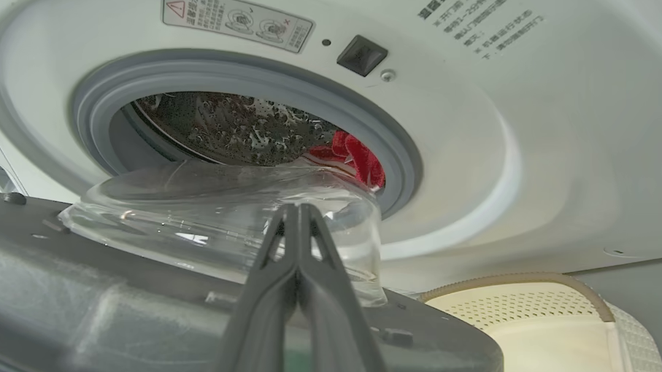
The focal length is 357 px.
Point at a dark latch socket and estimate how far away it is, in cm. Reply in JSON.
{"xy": [361, 54], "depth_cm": 18.9}
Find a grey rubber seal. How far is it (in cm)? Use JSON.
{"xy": [109, 96], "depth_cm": 26.1}
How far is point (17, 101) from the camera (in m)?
0.272
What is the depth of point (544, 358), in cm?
40.7
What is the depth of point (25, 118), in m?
0.289
